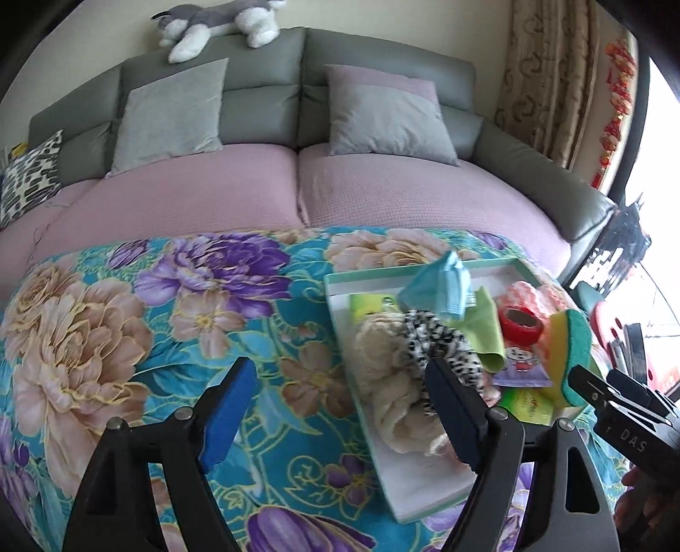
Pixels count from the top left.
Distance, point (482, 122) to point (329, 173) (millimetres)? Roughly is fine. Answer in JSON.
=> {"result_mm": 881}
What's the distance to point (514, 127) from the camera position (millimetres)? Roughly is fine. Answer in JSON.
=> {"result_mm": 998}
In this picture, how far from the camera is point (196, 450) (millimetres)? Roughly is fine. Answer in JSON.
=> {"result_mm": 56}
